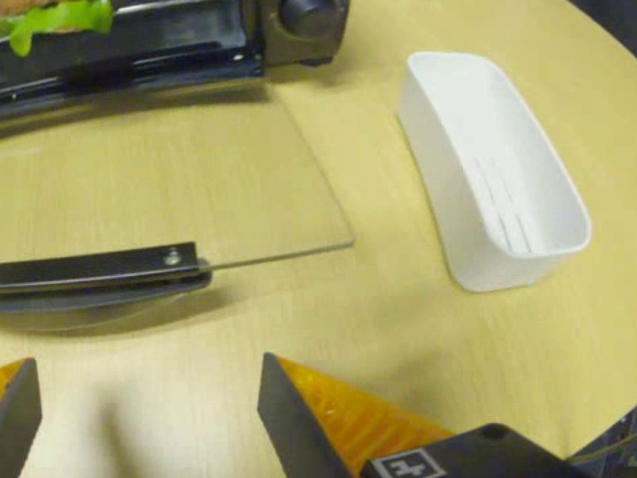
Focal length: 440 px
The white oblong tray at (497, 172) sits 26.8 centimetres from the camera.
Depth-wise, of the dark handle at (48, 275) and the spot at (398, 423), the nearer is the spot at (398, 423).
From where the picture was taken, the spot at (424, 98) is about 23.1 centimetres away.
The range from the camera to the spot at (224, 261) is 22.1 centimetres.
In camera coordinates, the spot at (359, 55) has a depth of 32.2 centimetres.
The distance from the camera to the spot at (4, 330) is 18.0 centimetres.
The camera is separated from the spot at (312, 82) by 29.6 centimetres.
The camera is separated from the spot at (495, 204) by 26.0 centimetres.
